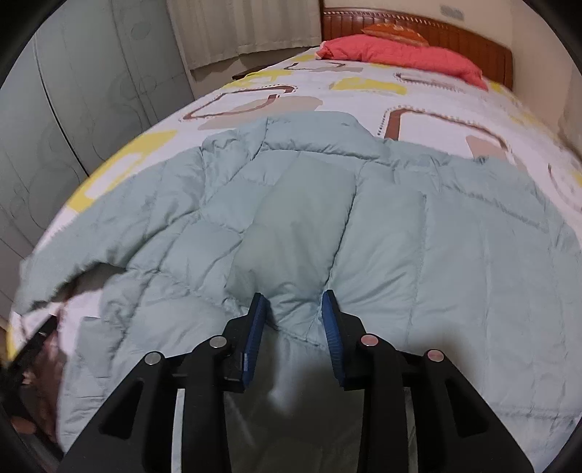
What's the camera depth reading for the spot at pixel (x=276, y=101)?
a: 102.2 centimeters
b: 62.7 centimeters
c: 38.4 centimeters
c
Which is farther out, the spot at pixel (x=311, y=65) or the spot at pixel (x=122, y=373)?
a: the spot at pixel (x=122, y=373)
b: the spot at pixel (x=311, y=65)
b
Quick one: depth of the spot at pixel (x=195, y=183)?
a: 40.9 centimeters
b: 9.7 centimeters
c: 19.9 centimeters
d: 83.8 centimeters
c
